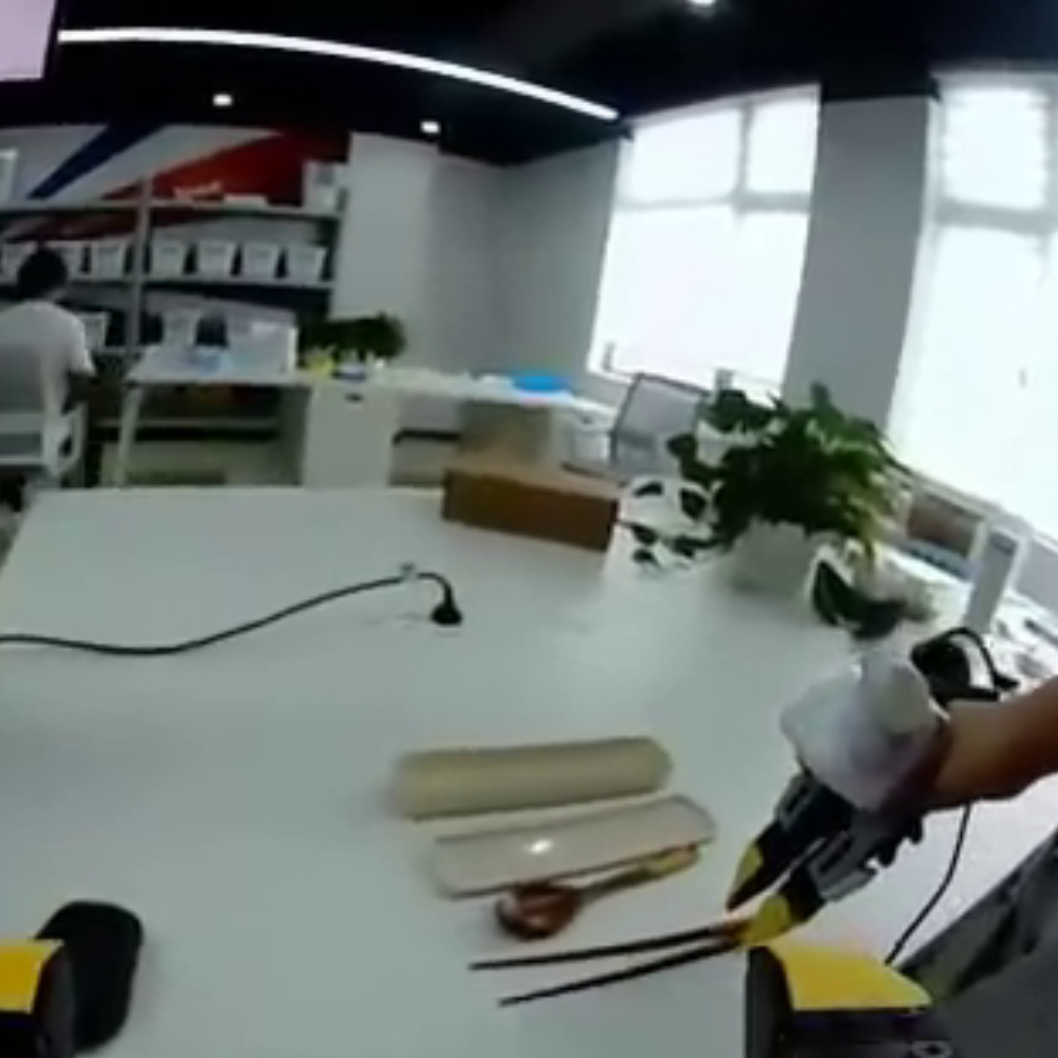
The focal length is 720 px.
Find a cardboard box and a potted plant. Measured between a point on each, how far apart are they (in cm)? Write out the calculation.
Cardboard box: at (500, 493), depth ≈ 123.0 cm
Potted plant: at (791, 486), depth ≈ 110.8 cm
Offset across the image ≈ 49.6 cm
Depth offset = 123.0 − 110.8 = 12.2 cm
Straight-line distance = √(offset across the image² + depth offset²) = √(49.6² + 12.2²) = 51.1 cm
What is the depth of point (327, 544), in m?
1.062
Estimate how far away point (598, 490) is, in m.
1.223
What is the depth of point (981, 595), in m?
1.093
